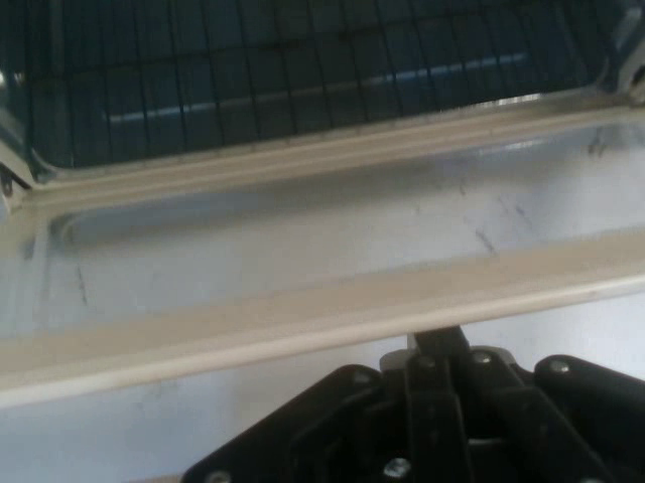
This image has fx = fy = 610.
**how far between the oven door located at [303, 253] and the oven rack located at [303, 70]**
13.3 cm

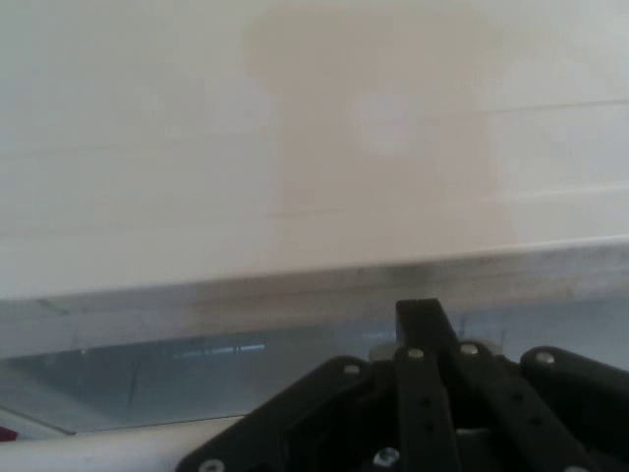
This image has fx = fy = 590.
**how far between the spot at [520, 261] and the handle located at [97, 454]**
14.4 cm

